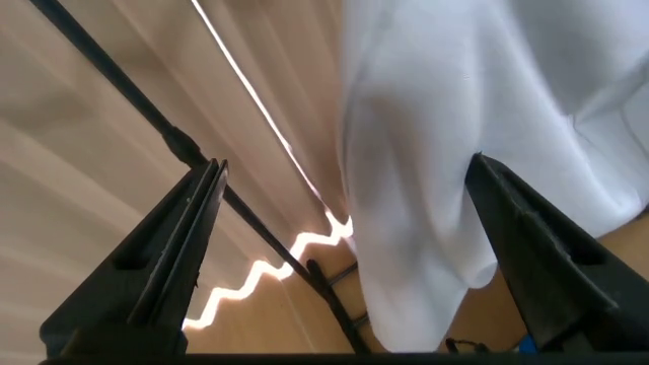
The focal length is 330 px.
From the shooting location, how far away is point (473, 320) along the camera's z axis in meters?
0.942

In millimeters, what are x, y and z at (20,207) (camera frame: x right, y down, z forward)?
(-600, 52, 653)

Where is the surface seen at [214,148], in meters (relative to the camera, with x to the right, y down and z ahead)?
(-0.254, -0.078, 0.784)

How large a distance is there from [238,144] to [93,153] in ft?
0.968

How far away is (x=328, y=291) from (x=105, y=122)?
0.807 meters

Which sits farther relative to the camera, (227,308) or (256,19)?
(227,308)

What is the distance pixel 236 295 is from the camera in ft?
3.876

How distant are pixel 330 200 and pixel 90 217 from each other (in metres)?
0.659

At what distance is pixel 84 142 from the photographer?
627mm

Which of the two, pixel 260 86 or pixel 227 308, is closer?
pixel 260 86

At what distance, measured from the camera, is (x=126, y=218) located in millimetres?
775

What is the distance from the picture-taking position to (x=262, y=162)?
2.841ft

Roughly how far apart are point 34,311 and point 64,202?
36.1 centimetres

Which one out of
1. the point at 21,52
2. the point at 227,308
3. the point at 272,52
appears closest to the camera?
the point at 21,52

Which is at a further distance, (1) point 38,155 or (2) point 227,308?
(2) point 227,308

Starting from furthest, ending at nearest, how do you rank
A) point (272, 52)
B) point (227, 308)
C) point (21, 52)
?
point (227, 308) > point (272, 52) > point (21, 52)

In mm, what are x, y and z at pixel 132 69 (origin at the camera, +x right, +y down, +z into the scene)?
(-346, -205, 599)

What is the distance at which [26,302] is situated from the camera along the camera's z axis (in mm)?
793

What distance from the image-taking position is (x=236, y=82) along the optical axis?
0.697 meters

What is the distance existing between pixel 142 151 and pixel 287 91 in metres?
0.339

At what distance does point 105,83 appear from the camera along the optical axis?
22.96 inches

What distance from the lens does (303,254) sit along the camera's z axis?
1220mm

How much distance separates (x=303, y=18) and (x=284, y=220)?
2.001 ft
